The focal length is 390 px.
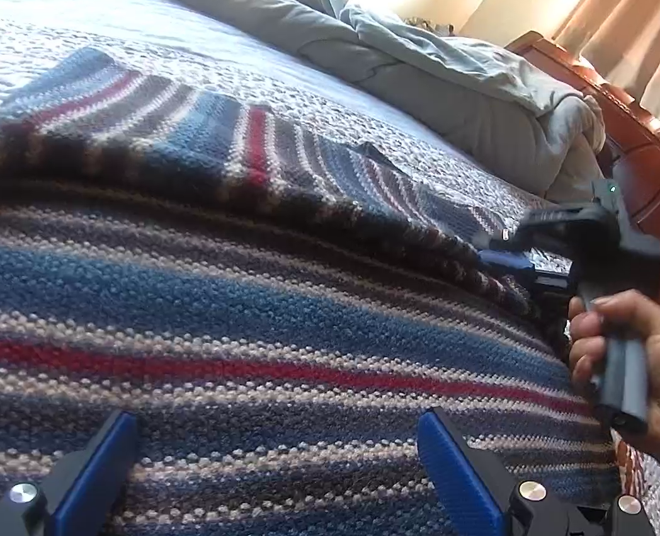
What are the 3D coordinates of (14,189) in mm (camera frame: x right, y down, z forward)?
(-138, -40, 128)

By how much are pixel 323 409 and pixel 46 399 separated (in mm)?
99

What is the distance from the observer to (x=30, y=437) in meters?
0.078

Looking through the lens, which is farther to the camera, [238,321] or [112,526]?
[238,321]

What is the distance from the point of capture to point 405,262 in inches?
10.22

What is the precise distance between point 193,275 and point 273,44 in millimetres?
777

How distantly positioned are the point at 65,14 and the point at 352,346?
2.109 feet

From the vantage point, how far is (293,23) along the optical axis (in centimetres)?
72.3

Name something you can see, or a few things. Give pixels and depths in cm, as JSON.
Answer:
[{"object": "striped knit sweater", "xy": [177, 330], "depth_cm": 13.3}, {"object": "bunched grey duvet", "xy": [403, 47], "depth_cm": 73.6}]

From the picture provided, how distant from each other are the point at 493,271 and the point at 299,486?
0.264 metres

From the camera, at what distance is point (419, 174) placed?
1.681 feet

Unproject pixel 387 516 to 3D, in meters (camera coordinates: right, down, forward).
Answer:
(0.024, 0.090, 0.121)

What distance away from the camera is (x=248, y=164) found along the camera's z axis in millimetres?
212

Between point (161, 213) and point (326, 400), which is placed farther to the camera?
point (161, 213)

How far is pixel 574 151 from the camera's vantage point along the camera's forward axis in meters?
0.852

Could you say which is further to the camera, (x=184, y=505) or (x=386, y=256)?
(x=386, y=256)

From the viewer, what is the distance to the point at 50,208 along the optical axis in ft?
0.440

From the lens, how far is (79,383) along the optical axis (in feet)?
0.322
